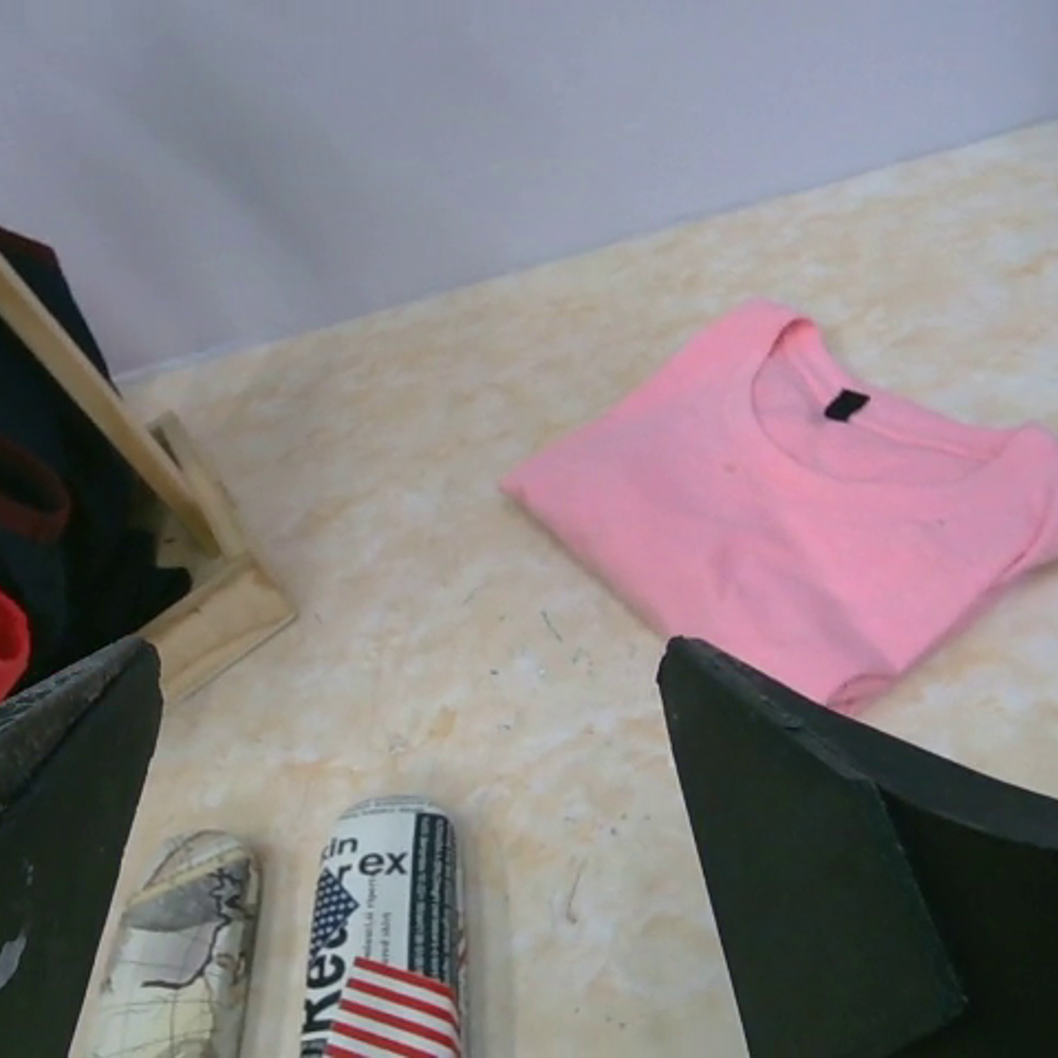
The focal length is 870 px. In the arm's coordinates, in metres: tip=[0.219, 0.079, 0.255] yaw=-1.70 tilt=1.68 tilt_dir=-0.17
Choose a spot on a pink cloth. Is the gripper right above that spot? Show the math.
Pink cloth: pixel (770, 530)
Spot straight below the gripper: below the picture
Error right in the picture ~ 0.093 m
Error up in the picture ~ 0.211 m
Picture right, in the arm's axes = (cos(yaw), sin(yaw)) = (cos(-1.70), sin(-1.70)) = (-0.129, -0.992)
Picture up, in the arm's axes = (-sin(yaw), cos(yaw)) = (0.992, -0.129)
Move = error right * picture right + error up * picture up = 0.093 * (-0.129, -0.992) + 0.211 * (0.992, -0.129) = (0.197, -0.119) m
Target = tip + move = (0.219, 0.079) + (0.197, -0.119) = (0.416, -0.040) m
Length of the move = sqrt(0.197**2 + (-0.119)**2) = 0.230 m
Lined up (within 0.02 m)? 0.230 >= 0.02, so no
